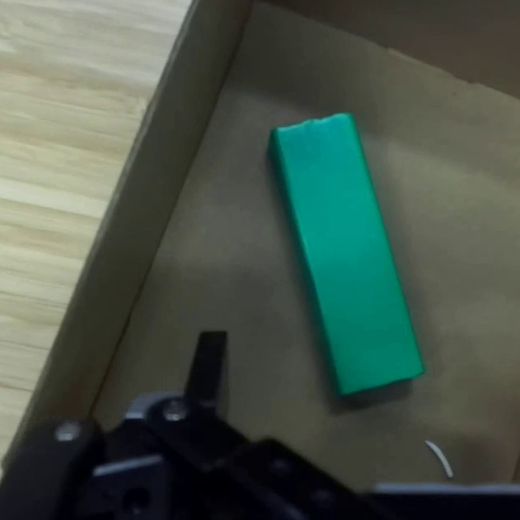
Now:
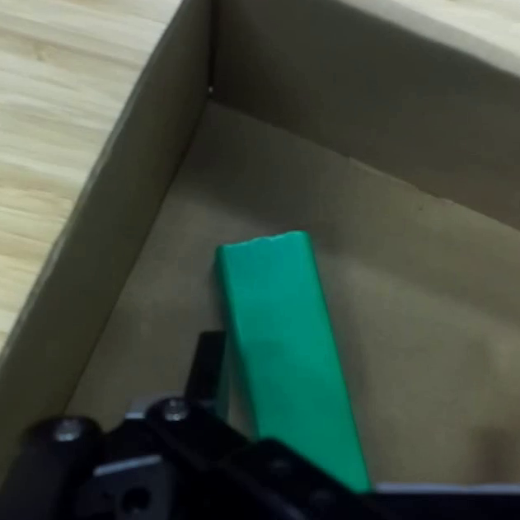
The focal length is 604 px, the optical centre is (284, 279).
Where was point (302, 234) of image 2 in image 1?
[347, 117]
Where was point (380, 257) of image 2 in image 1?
[417, 140]
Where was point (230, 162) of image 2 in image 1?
[277, 57]
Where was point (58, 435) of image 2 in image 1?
on the gripper
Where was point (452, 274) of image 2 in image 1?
[484, 154]
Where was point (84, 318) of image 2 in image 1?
[164, 191]
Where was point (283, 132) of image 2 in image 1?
[324, 27]
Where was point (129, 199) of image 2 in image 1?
[198, 82]
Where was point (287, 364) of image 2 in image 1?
[339, 232]
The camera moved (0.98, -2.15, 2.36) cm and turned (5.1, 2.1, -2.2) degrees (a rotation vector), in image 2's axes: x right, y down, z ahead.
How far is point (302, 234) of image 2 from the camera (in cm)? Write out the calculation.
In image 1: (347, 117)
Lens distortion: small
Corrected for the turn = (347, 117) rotated by (-5.1, -2.1, 2.2) degrees = (329, 176)
Parallax in y = 176 - 234 = -58 px
Pixels from centre = 176 - 279 = -103 px
Depth = (focal length * move down - pixels from centre * move ahead) / parallax = (604 * (-2.15) - (-103) * 2.36) / (-58) = (-1298.6 - (-243.08)) / (-58) = -1055.52 / (-58) = 18.2 cm
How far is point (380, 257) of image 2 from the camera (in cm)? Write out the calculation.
In image 1: (417, 140)
Lens distortion: small
Corrected for the turn = (417, 140) rotated by (-5.1, -2.1, 2.2) degrees = (396, 201)
Parallax in y = 201 - 257 = -56 px
Pixels from centre = 201 - 279 = -78 px
Depth = (focal length * move down - pixels from centre * move ahead) / parallax = (604 * (-2.15) - (-78) * 2.36) / (-56) = (-1298.6 - (-184.08)) / (-56) = -1114.52 / (-56) = 19.9 cm
